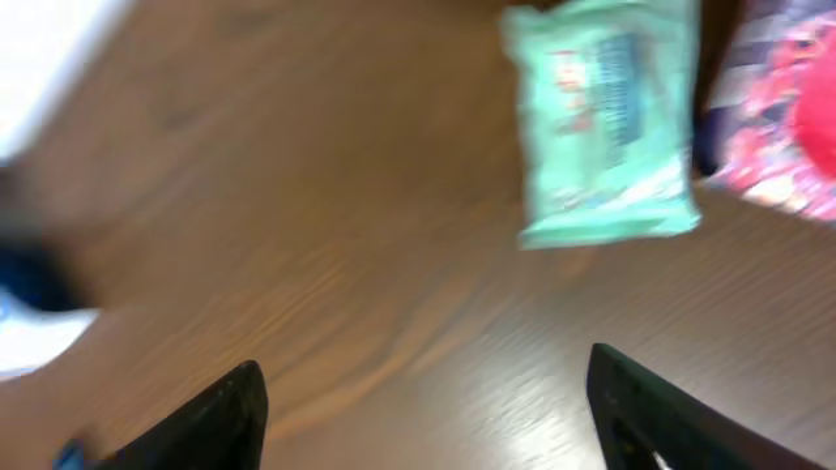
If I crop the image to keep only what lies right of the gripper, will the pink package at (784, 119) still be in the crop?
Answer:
yes
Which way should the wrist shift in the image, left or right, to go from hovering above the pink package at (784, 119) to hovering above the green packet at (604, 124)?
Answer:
left
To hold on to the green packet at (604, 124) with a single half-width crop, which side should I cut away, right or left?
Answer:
left
